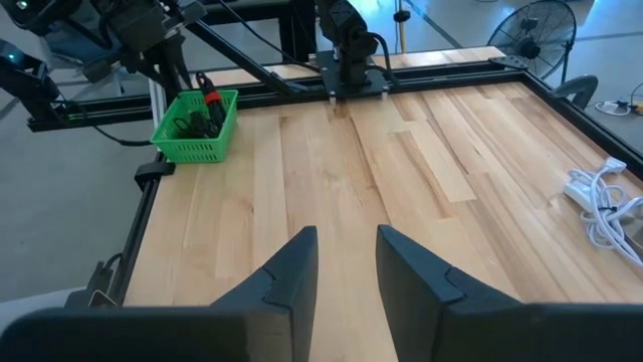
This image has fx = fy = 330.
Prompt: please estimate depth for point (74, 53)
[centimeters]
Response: 208.9

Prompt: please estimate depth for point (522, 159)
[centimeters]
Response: 52.1

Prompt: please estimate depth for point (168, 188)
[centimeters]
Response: 50.6

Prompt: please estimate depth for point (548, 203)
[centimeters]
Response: 45.4

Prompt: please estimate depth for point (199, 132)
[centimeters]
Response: 54.2

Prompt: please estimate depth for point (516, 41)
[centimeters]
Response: 203.9

